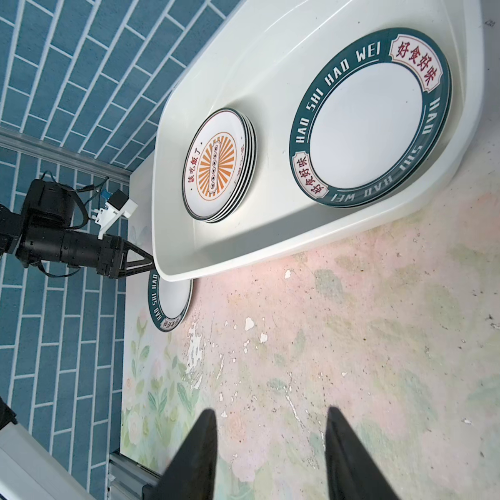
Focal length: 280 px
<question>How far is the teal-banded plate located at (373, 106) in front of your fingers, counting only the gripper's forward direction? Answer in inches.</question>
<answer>11</answer>
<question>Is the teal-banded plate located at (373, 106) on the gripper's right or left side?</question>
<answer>right</answer>
